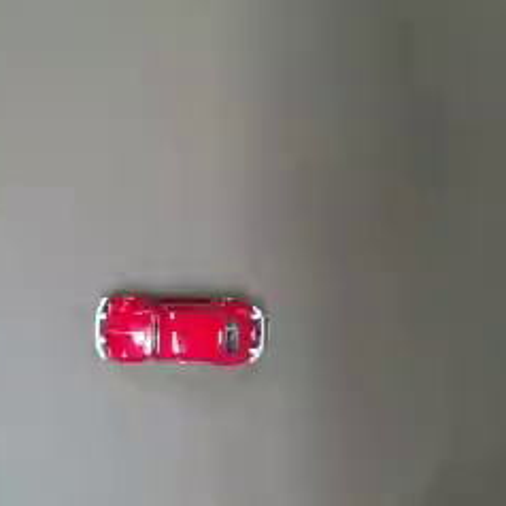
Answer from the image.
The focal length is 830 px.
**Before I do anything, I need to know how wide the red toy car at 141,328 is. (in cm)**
Edge to edge, the red toy car at 141,328 spans 4.2 centimetres.

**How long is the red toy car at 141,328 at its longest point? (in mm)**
The longest visible dimension of the red toy car at 141,328 is 116 millimetres.

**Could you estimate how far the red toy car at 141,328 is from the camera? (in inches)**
Measured from the camera, the red toy car at 141,328 is 22.1 inches away.

